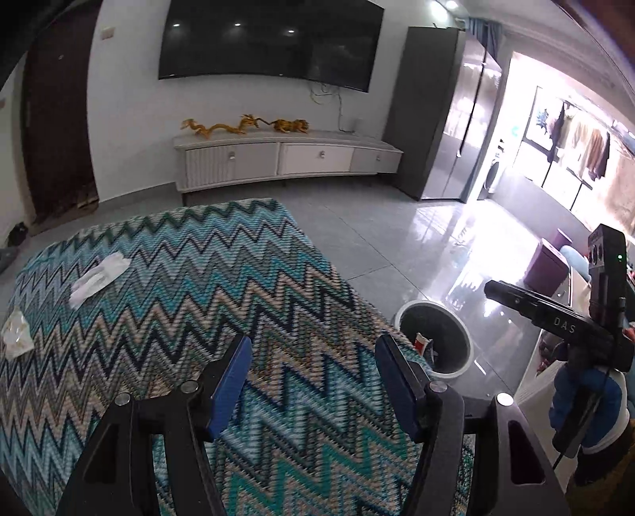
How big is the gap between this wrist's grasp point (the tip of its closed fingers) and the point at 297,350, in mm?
126

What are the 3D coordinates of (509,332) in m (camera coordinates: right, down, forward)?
(1.029, 0.295, 0.950)

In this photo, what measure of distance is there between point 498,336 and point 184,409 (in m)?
1.302

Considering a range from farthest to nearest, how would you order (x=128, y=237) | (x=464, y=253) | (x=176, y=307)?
(x=464, y=253) > (x=128, y=237) > (x=176, y=307)

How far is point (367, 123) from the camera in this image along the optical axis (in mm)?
1821

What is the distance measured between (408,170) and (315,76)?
1131mm

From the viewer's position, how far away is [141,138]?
102.7 centimetres

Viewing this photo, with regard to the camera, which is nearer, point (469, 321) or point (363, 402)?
point (363, 402)

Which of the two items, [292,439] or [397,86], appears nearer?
[292,439]

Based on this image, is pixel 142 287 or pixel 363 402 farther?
pixel 142 287

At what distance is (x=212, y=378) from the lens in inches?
3.18

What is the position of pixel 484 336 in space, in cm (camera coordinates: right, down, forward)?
(79.9, 27.9, 91.2)

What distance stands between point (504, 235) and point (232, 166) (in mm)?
2578

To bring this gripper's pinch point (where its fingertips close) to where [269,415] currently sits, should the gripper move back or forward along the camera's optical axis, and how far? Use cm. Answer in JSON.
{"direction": "forward", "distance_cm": 6.1}

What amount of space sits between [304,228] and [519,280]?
5.369 ft

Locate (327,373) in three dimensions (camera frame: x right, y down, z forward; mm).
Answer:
(14, 98, 233)

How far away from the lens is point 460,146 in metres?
1.701

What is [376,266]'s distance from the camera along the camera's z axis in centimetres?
115.7

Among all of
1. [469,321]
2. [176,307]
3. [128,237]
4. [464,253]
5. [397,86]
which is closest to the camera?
[176,307]

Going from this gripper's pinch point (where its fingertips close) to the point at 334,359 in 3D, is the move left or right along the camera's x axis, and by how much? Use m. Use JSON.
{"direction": "right", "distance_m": 0.023}

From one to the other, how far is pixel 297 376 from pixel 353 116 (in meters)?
2.094

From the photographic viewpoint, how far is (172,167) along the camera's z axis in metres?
1.281

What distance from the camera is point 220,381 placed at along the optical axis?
3.14 inches

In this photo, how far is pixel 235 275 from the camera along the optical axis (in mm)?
314

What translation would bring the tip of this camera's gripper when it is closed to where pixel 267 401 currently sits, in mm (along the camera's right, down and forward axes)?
(-42, 80, 71)

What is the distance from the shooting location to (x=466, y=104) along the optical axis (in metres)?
1.375

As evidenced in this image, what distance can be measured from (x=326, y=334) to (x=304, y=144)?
1469mm
